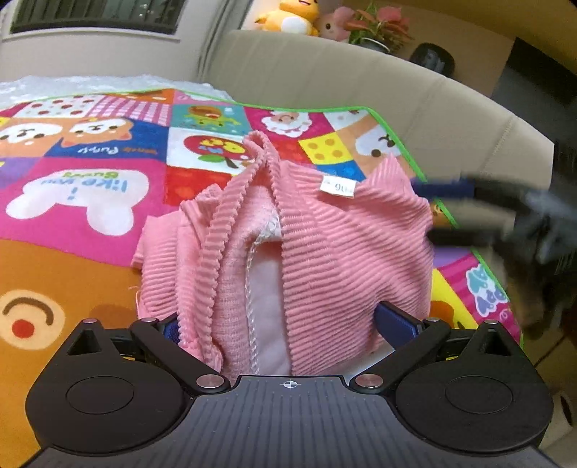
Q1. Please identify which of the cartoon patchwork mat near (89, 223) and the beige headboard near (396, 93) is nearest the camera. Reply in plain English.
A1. I'd say the cartoon patchwork mat.

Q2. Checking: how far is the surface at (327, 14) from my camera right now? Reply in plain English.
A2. Roughly 1046 millimetres.

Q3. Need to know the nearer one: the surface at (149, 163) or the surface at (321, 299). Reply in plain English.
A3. Going with the surface at (321, 299).

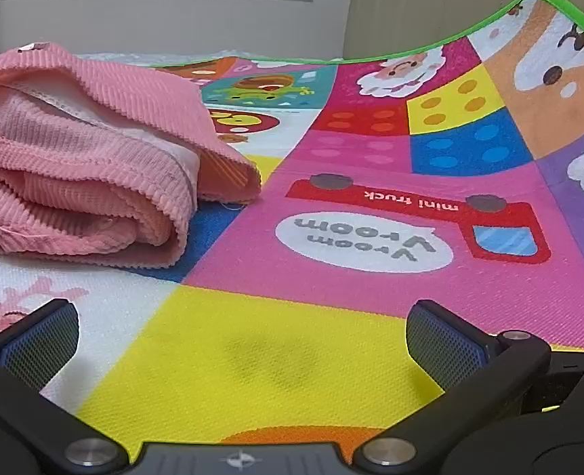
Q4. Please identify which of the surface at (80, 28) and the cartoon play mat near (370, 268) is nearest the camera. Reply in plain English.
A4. I'd say the cartoon play mat near (370, 268).

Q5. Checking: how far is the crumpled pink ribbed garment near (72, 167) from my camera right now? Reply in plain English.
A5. Roughly 201 millimetres.

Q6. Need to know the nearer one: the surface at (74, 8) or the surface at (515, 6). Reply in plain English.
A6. Going with the surface at (515, 6).

